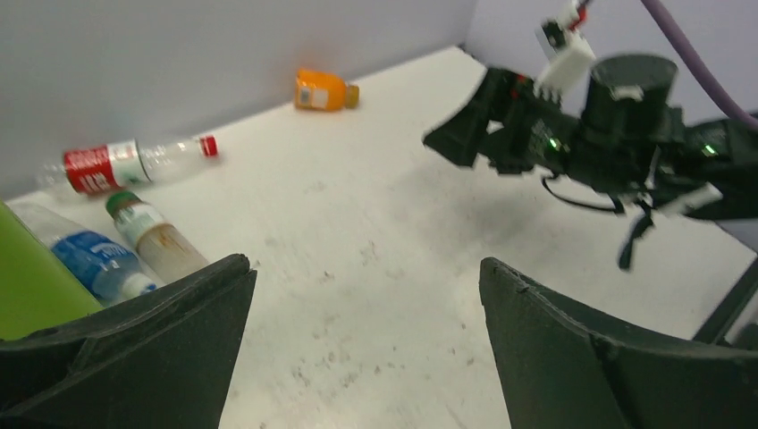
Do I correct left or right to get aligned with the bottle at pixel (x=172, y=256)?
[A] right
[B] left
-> [B] left
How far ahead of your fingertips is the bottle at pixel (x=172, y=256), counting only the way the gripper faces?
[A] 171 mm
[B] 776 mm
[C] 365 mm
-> [A] 171 mm
